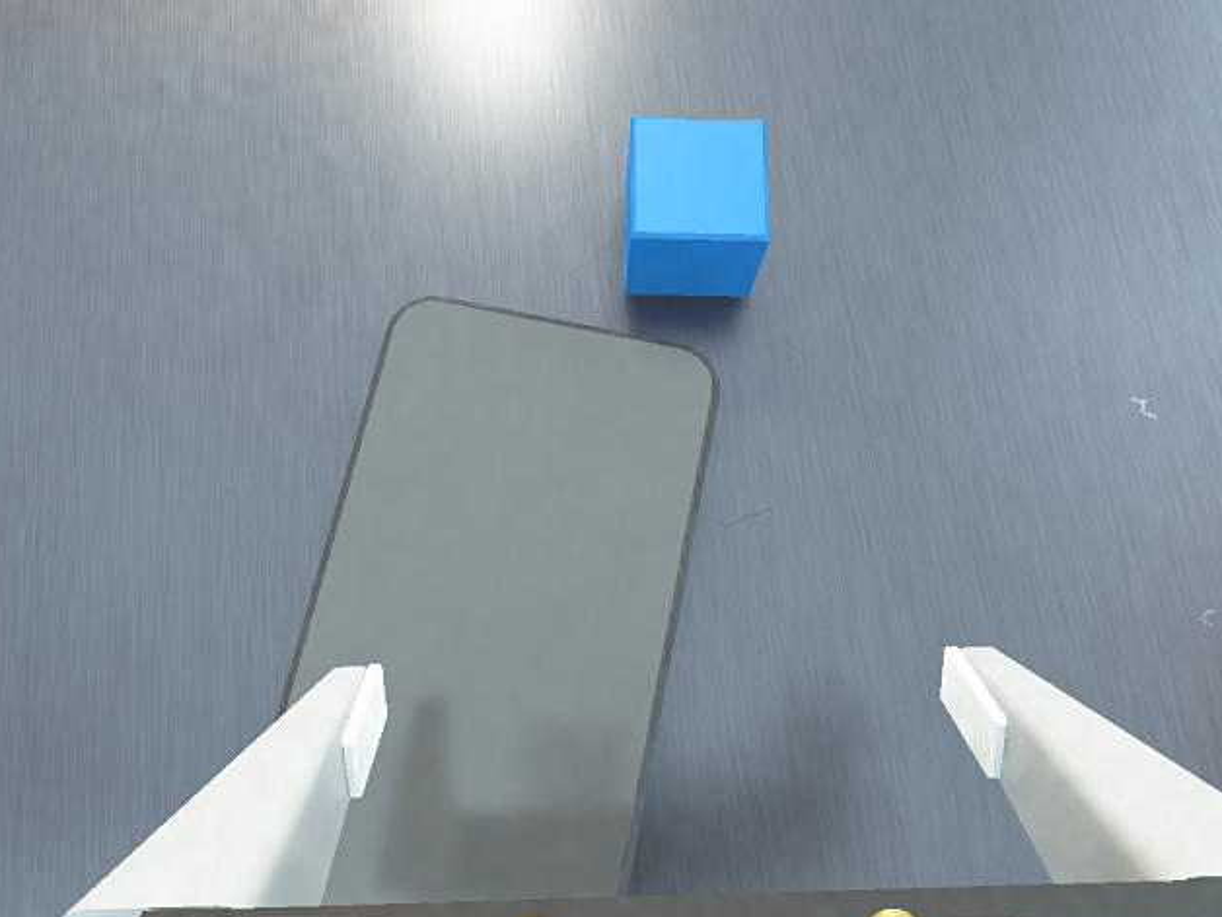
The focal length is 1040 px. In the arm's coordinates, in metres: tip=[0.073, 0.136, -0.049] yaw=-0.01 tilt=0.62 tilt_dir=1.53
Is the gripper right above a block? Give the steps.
Block: at (695, 205)
Where the gripper would land if lowered straight down: (646, 695)
Gap right in the picture ≈ 0.013 m
Gap up in the picture ≈ 0.095 m
Picture right, in the arm's axes = (cos(yaw), sin(yaw)) = (cos(-0.01), sin(-0.01)) = (1.000, -0.010)
Picture up, in the arm's axes = (-sin(yaw), cos(yaw)) = (0.010, 1.000)
Move = gap right · picture right + gap up · picture up = 0.013 · (1.000, -0.010) + 0.095 · (0.010, 1.000) = (0.014, 0.095) m
Goal = tip + move = (0.073, 0.136) + (0.014, 0.095) = (0.087, 0.231) m
Distance to move = √(0.014² + 0.095²) = 0.096 m
Lined up (within 0.02 m)? 0.096 ≥ 0.02, so no
